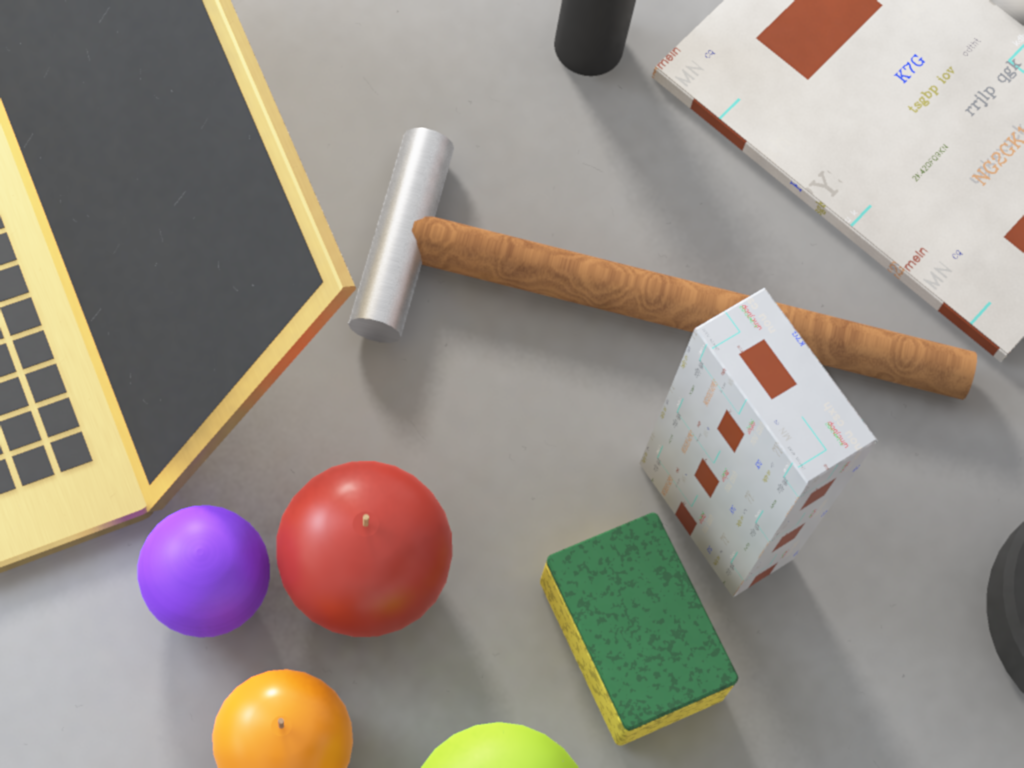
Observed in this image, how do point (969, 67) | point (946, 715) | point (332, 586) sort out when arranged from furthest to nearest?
1. point (969, 67)
2. point (946, 715)
3. point (332, 586)

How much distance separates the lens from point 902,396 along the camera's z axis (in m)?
1.040

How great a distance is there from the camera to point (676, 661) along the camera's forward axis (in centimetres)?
93.9

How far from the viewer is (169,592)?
91.8 cm

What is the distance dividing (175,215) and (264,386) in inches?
3.69

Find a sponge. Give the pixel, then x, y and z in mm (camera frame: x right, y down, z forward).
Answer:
[637,628], at (58, 113, 943)

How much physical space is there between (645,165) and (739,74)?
73 millimetres

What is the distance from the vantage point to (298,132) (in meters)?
1.069

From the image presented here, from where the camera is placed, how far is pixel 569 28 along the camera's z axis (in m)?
1.063

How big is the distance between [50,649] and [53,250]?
0.200 m

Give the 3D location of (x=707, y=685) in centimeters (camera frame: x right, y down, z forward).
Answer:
(8.9, 13.8, 93.5)

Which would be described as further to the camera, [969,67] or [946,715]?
[969,67]

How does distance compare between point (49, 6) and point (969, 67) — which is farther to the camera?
point (969, 67)

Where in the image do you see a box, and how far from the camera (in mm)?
(753,442), 865 mm

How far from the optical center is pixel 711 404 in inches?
34.87

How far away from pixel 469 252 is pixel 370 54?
13.9 centimetres

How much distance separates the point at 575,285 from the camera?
1.024 m

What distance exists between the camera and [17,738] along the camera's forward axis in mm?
941

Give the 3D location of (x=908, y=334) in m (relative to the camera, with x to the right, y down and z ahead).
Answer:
(0.204, -0.025, 1.053)
